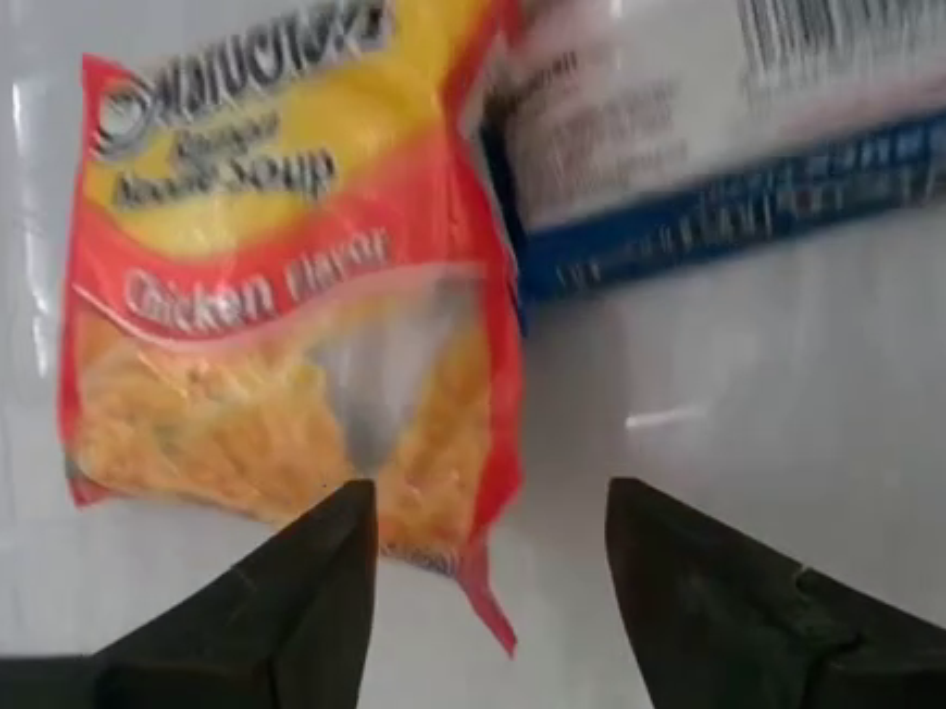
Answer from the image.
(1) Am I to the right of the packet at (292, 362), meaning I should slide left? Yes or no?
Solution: yes
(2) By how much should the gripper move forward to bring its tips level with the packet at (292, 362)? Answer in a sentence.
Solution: Along the gripper's pointing direction, the packet at (292, 362) lies ahead of the fingertips by 3 centimeters.
